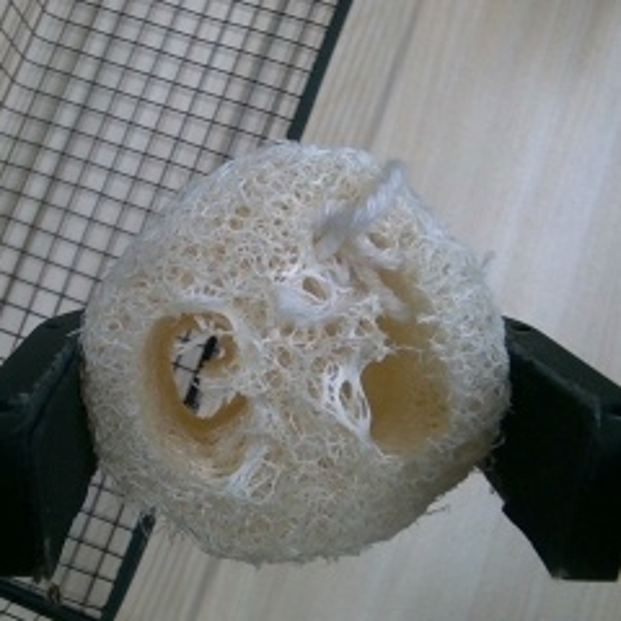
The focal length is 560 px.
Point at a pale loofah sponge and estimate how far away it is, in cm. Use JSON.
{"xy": [296, 262], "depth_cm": 7.2}
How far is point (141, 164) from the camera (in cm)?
27.4
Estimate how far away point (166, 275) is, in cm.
7.3
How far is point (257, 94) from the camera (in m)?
0.277
